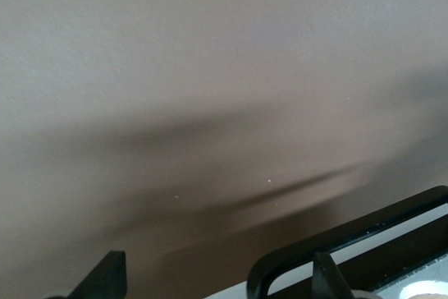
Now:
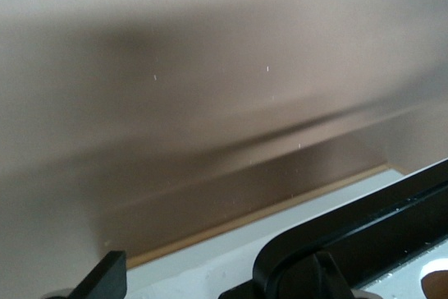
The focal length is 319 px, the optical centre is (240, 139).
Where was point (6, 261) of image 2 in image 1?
out of view
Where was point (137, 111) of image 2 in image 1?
[162, 221]
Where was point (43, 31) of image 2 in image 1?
[94, 166]
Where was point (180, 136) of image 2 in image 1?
[197, 240]
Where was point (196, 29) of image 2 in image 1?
[208, 154]
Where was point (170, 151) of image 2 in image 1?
[189, 254]
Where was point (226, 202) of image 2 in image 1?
hidden
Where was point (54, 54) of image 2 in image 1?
[100, 182]
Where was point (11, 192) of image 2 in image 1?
hidden
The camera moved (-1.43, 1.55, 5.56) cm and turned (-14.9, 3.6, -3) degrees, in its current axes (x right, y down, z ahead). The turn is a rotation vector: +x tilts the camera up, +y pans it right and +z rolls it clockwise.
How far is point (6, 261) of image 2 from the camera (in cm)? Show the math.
Match in image 1: out of view, so can't triangulate
Estimated depth ≈ 24.2 cm
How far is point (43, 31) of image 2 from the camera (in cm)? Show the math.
Match in image 1: (94, 166)
Lens distortion: small
Corrected for the turn = (94, 166) rotated by (14.9, -3.6, 3) degrees = (67, 73)
Shift in y = 73 − 31 = 42 px
Pixels from centre = 73 − 139 = -66 px
Depth = (focal length × move down − pixels from centre × move ahead) / shift = (319 × 1.55 − (-66) × 5.56) / 42 = (494.45 − (-366.96)) / 42 = 861.41 / 42 = 20.5 cm
